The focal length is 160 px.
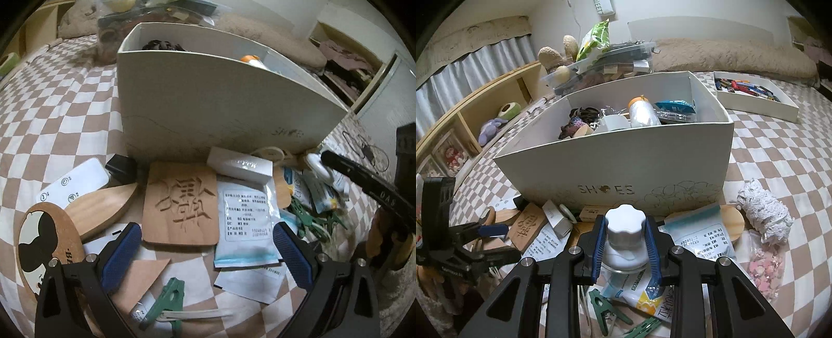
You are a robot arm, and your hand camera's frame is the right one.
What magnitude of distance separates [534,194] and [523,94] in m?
1.172

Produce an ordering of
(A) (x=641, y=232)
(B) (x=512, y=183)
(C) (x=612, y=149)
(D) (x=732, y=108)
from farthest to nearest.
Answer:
1. (D) (x=732, y=108)
2. (B) (x=512, y=183)
3. (C) (x=612, y=149)
4. (A) (x=641, y=232)

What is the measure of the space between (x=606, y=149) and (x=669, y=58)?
2.948ft

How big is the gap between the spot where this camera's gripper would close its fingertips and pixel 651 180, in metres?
0.043

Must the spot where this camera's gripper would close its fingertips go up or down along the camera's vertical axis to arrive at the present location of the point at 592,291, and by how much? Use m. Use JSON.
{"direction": "down", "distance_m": 0.074}

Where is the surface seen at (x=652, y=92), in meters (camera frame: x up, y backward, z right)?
(0.187, -0.308, 0.059)

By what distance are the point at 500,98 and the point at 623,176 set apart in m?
1.156

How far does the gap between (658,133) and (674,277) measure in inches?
3.52

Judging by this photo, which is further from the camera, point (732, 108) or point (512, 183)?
point (732, 108)

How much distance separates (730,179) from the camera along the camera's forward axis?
7.40 inches

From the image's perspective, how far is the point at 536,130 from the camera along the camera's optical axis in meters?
0.275

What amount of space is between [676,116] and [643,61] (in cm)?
28.2

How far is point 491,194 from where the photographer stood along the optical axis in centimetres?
30.4

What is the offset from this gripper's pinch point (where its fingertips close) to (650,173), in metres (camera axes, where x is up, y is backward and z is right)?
(0.041, -0.006, 0.020)

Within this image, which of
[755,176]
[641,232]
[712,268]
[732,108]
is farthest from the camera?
[732,108]

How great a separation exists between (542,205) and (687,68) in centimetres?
90.3

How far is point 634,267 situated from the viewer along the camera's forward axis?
10.4cm

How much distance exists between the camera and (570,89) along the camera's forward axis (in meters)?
0.430

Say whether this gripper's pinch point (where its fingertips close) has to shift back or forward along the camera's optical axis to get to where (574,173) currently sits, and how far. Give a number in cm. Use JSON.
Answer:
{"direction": "forward", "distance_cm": 2.8}

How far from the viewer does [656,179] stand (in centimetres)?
13.9

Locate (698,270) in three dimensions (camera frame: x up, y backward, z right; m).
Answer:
(-0.041, -0.058, 0.033)

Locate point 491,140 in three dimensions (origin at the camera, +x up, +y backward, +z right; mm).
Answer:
(197, -590, -690)

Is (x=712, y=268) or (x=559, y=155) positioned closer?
(x=712, y=268)

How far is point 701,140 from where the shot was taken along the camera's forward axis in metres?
0.102

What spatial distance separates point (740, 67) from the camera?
538mm

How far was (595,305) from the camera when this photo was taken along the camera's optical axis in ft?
0.377

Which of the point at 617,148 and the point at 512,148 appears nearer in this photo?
the point at 617,148
